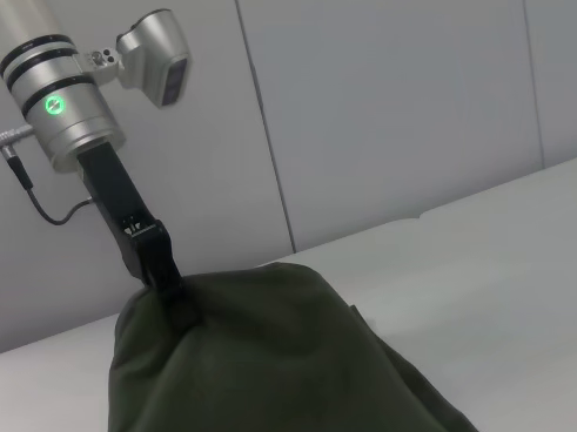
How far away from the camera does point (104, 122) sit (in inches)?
17.61

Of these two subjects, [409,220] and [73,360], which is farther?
[409,220]

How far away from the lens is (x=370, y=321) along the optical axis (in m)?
0.62

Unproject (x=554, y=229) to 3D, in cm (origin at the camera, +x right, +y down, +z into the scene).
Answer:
(27.6, 1.4, 73.7)

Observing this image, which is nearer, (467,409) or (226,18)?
(467,409)

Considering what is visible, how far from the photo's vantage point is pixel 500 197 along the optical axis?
89.9cm

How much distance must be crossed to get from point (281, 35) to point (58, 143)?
0.47 meters

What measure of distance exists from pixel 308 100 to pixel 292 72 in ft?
0.13

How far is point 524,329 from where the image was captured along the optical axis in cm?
53.1

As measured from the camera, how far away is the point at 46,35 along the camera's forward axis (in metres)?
0.45

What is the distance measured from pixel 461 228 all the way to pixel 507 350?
0.32m

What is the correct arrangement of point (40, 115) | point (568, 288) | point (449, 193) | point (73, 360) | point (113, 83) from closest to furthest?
point (40, 115) < point (568, 288) < point (73, 360) < point (113, 83) < point (449, 193)

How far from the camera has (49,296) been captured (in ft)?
2.67

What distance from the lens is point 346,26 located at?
87.4 centimetres

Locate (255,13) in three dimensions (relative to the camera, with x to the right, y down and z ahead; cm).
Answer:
(-3.8, -23.5, 83.6)

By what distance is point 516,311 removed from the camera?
56.4cm

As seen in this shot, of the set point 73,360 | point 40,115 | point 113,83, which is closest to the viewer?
point 40,115

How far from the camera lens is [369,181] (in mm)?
917

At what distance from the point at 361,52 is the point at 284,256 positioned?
271mm

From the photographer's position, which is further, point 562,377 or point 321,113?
point 321,113

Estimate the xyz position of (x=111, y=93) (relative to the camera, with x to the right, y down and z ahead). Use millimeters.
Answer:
(-195, -135, 798)

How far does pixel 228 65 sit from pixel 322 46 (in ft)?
0.39

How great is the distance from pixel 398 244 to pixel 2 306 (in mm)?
447
